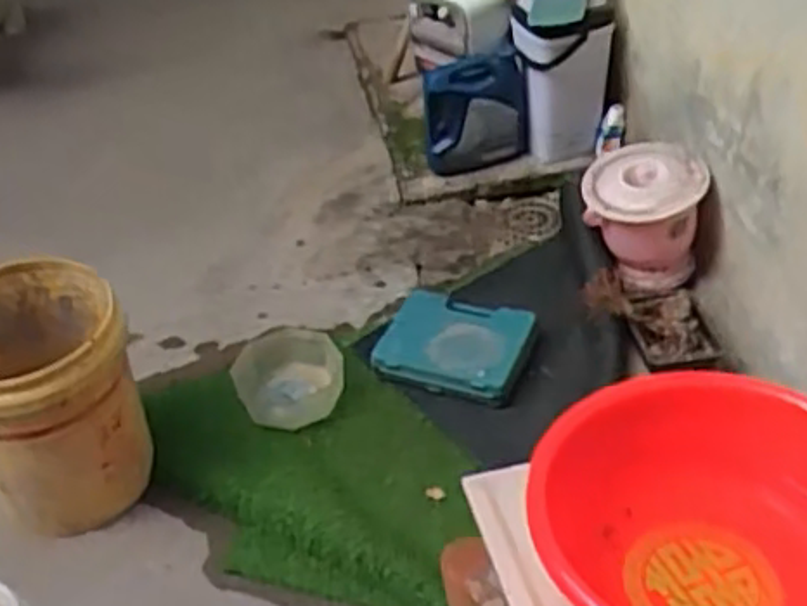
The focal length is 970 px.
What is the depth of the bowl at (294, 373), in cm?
181.5
